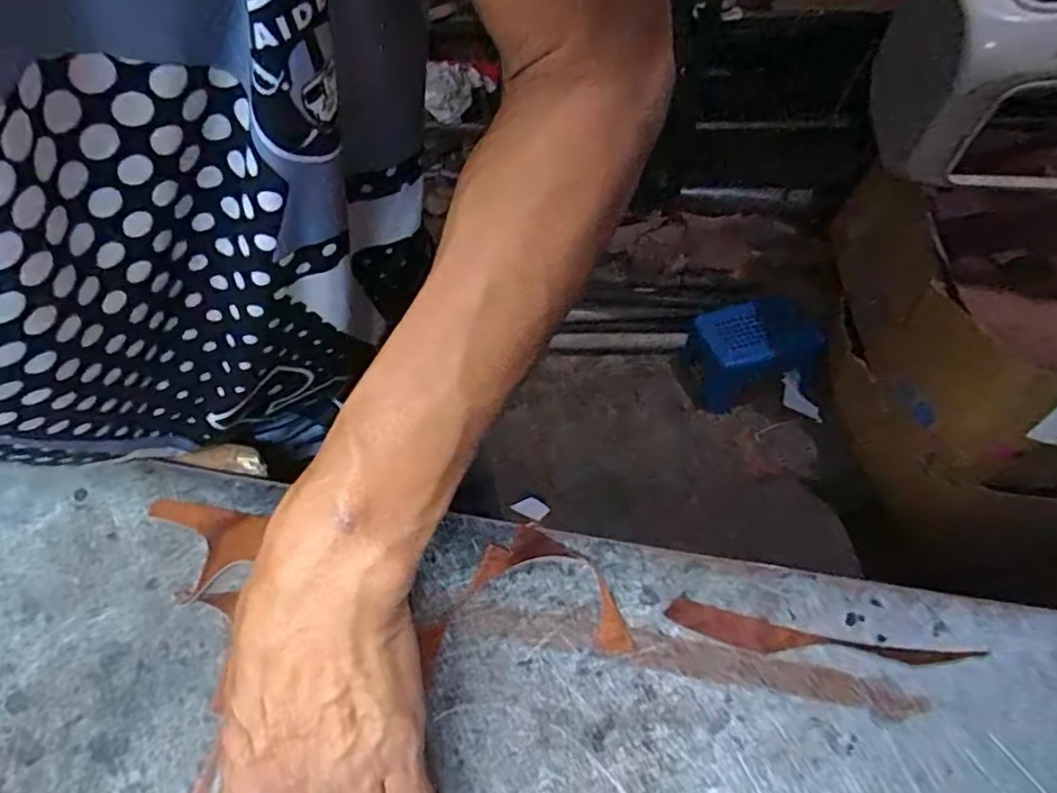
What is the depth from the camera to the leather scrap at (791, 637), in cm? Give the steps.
Edge pixels: (675, 598), (985, 656)
Physical size across the line of sight ≈ 15.6 cm
Size in the image = √((985 − 675)² + (656 − 598)²) = 315 px
Focal length ≈ 650 px
Distance from the camera = focal length × physical size ÷ size in the image = 650 × 15.6 ÷ 315 = 32.2 cm
